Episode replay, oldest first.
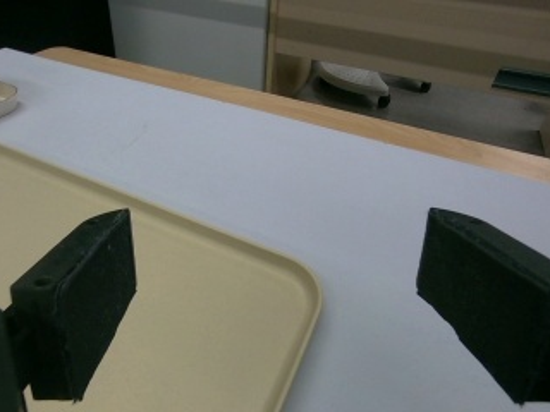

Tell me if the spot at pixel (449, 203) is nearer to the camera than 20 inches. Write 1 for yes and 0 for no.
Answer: 1
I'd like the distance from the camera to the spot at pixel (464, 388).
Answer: 8.5 inches.
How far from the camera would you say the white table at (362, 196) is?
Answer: 13.4 inches.
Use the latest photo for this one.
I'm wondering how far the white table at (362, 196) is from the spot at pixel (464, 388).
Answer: 6.7 inches.
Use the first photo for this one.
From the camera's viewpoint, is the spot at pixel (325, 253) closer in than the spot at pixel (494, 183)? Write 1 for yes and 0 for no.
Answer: 1
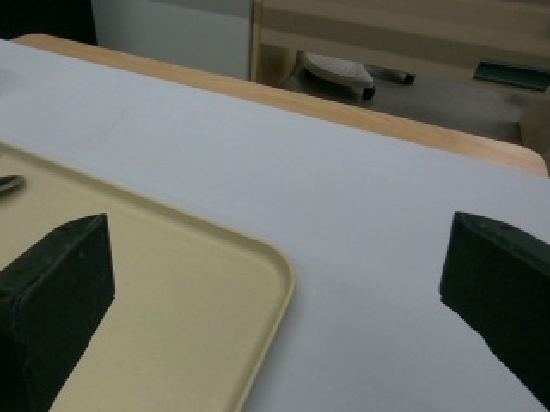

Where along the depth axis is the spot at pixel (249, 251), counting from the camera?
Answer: 10.3 inches.
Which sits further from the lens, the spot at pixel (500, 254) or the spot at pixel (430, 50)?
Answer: The spot at pixel (430, 50).
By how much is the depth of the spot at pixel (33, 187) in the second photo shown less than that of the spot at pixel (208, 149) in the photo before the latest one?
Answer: 3.5 inches.
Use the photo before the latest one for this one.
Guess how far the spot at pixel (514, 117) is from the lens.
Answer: 71.9 inches.
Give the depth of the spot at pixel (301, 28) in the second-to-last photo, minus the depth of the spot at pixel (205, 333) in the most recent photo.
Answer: 45.5 inches.
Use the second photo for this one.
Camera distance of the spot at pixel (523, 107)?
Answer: 74.6 inches.
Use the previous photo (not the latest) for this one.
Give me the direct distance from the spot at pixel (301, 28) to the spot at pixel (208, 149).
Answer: 45.9 inches.
